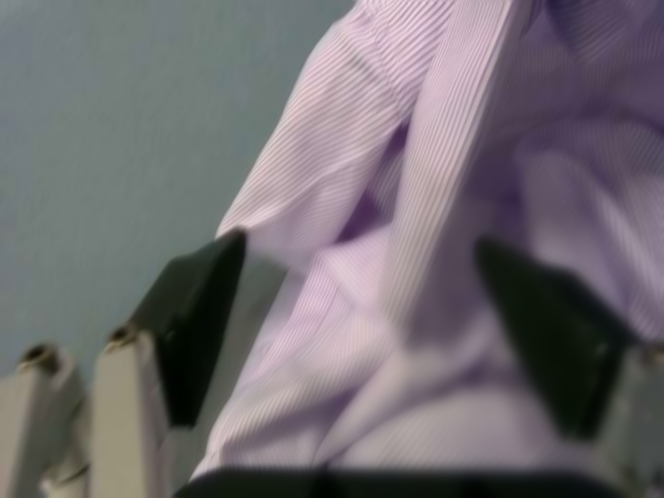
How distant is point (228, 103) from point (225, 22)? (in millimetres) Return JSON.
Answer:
{"value_mm": 68}
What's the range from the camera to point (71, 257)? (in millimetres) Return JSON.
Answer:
{"value_mm": 414}
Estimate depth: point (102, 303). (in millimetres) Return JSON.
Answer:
{"value_mm": 439}
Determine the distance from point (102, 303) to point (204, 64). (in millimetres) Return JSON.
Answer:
{"value_mm": 268}
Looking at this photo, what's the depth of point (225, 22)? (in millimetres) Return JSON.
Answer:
{"value_mm": 391}
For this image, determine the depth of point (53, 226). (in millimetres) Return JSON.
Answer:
{"value_mm": 399}
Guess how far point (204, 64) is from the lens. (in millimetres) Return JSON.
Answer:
{"value_mm": 398}
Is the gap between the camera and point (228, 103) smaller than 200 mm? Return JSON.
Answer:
{"value": false}
